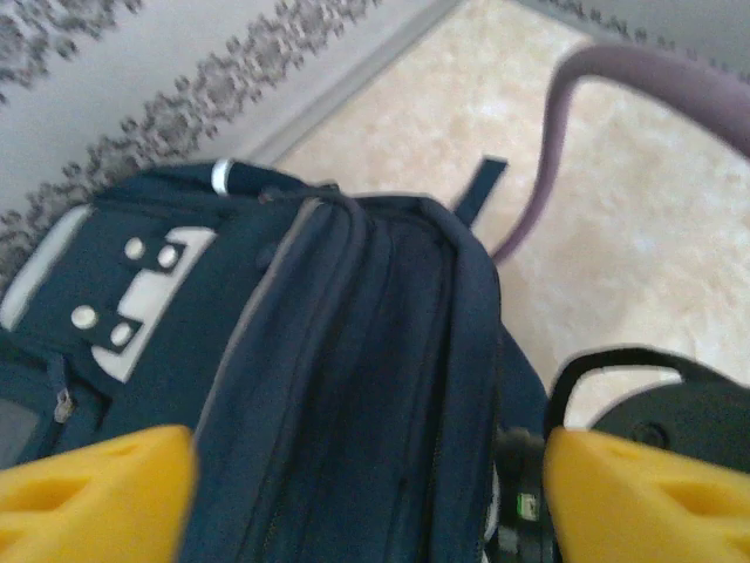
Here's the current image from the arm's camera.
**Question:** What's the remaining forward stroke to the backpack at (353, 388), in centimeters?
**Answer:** 7.6

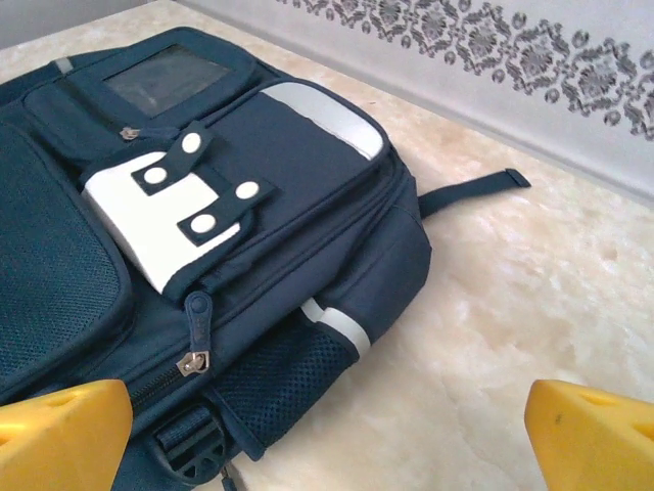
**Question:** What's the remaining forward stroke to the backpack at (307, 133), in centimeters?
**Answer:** 22.6

